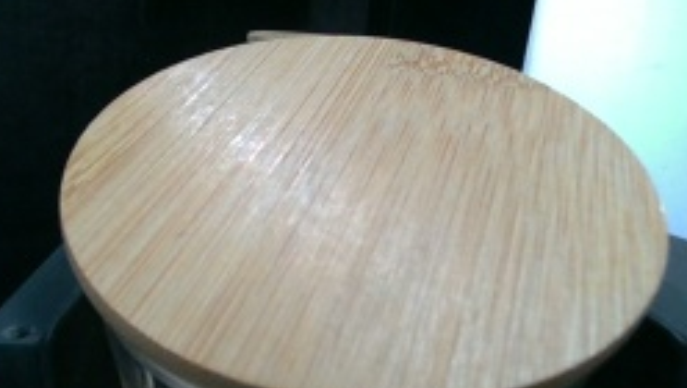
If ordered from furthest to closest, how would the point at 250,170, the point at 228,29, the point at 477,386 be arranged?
the point at 228,29
the point at 250,170
the point at 477,386

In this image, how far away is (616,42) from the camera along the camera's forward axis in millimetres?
1666

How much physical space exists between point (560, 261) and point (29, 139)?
4.148 feet

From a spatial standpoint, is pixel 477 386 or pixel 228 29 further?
pixel 228 29

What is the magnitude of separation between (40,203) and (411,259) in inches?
51.25

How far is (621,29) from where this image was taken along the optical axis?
1.649m

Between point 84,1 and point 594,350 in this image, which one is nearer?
point 594,350

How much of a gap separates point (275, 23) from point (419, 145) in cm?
149.1

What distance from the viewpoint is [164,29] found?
127.9 cm

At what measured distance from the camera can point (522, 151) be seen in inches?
3.12

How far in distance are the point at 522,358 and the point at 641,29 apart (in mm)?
1789

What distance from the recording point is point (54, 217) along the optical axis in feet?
4.012

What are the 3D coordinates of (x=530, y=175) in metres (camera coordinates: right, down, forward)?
(0.022, -0.002, 0.075)

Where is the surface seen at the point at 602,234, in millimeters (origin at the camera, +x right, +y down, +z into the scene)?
(27, 4, 67)

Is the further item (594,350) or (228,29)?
(228,29)

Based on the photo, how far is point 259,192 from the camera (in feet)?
0.225

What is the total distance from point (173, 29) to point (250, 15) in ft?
0.707

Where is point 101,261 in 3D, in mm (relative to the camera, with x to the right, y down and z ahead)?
(-24, 7, 58)

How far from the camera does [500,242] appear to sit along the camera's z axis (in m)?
0.065

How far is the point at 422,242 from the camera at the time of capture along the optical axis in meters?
0.064

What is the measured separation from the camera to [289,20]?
1.536 meters

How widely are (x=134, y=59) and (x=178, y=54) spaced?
0.108 meters

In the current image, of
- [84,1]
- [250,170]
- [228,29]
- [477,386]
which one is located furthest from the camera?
[228,29]
